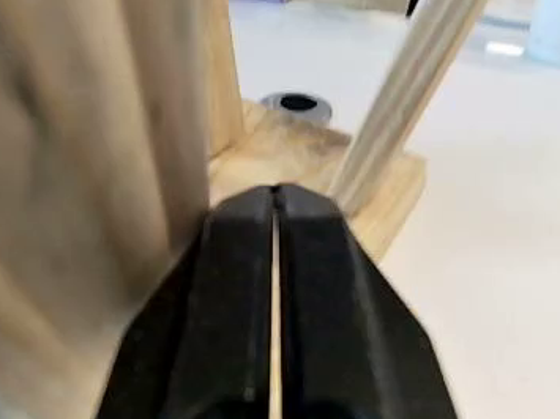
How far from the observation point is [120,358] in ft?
0.20

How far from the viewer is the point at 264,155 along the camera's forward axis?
279mm

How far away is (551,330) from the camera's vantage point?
21.4cm

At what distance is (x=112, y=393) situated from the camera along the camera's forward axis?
6.0 centimetres

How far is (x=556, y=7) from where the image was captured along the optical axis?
39.1cm

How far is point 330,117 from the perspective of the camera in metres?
0.34

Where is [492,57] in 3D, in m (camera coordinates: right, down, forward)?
(0.186, -0.134, 0.422)

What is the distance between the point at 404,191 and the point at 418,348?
0.21 meters

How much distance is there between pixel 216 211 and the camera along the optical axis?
0.255 feet

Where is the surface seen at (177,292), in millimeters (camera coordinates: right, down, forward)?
(-15, 12, 68)

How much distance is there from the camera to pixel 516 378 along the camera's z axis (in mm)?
197

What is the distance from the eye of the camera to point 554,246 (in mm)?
252

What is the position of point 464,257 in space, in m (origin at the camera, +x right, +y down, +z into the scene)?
(0.092, 0.024, 0.244)
